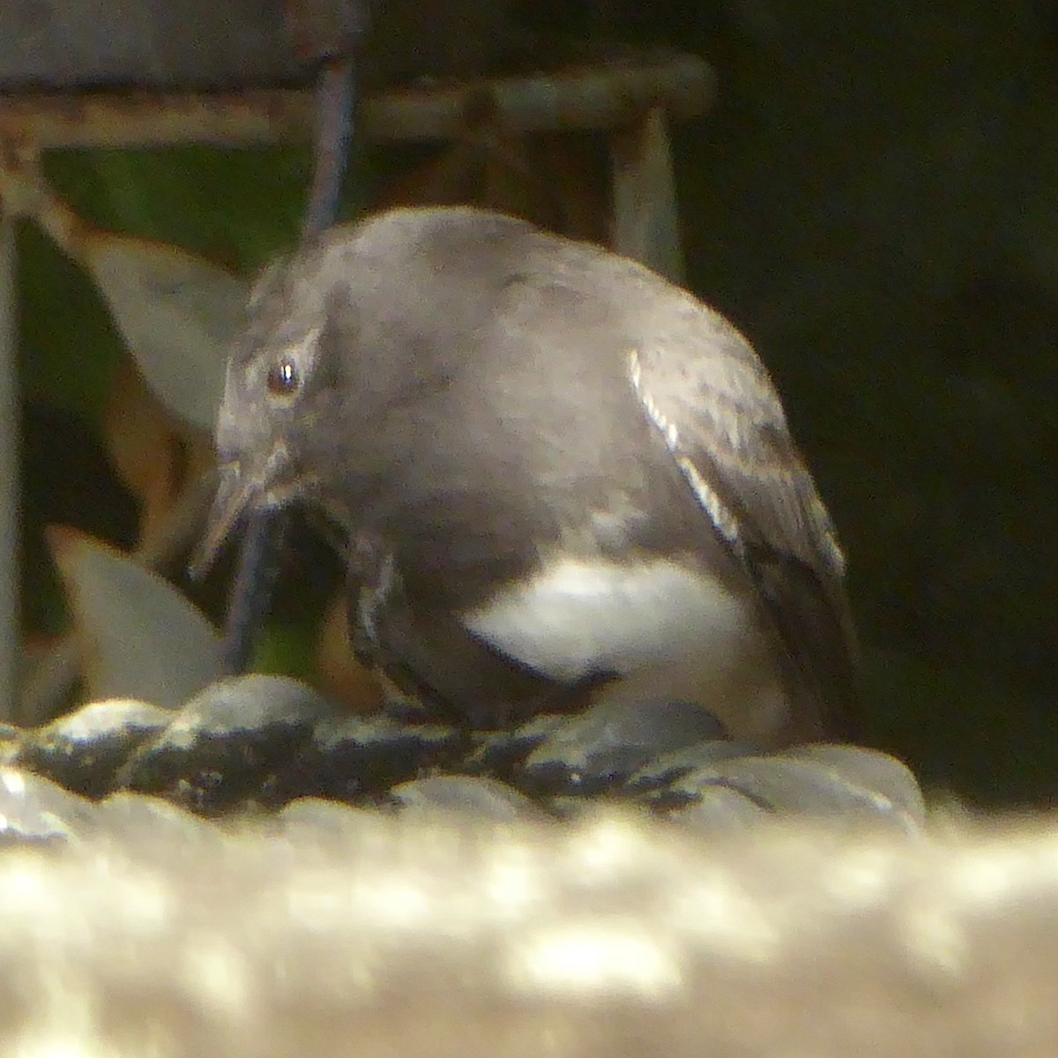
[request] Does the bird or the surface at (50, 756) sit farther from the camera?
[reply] The bird
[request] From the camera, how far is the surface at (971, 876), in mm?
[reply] Approx. 212 mm
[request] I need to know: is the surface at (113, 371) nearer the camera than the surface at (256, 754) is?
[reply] No
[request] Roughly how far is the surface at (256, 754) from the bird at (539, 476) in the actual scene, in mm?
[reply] Approx. 91 mm
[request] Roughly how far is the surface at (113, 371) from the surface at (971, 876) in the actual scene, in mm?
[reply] Approx. 349 mm
